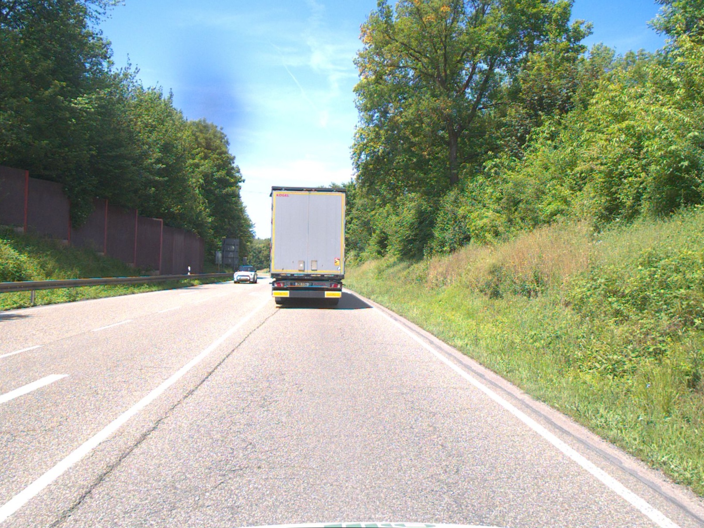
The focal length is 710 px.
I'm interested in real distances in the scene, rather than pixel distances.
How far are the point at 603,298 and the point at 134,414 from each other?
8763mm

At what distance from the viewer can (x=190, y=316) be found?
20092 mm

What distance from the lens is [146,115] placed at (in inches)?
1984

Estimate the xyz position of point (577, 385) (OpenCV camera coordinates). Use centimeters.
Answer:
(281, 144, 887)

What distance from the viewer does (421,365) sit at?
11.0m

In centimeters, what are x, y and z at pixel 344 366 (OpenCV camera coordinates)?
(-12, 148, 1071)

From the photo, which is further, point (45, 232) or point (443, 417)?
point (45, 232)

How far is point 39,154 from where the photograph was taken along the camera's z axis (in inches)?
1376

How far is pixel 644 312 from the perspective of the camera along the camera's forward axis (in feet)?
32.2

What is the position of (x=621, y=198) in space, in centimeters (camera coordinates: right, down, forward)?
(621, -144, 1646)

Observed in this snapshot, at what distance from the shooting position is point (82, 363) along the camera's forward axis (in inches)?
414

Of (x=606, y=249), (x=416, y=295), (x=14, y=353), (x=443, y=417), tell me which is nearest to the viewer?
(x=443, y=417)

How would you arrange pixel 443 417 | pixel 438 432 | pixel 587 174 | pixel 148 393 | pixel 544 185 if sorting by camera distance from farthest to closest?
pixel 544 185, pixel 587 174, pixel 148 393, pixel 443 417, pixel 438 432

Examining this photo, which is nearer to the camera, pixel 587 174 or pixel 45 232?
pixel 587 174

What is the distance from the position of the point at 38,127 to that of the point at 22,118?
8.39 ft

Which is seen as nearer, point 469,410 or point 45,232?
point 469,410

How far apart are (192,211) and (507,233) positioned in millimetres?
44584

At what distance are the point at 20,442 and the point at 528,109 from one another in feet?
90.4

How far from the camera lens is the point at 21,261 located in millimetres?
27564

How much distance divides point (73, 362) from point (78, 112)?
29958 mm

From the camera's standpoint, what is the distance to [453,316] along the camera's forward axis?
19.7 metres

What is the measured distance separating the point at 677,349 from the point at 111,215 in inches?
1602

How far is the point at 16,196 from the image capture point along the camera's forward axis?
114 feet
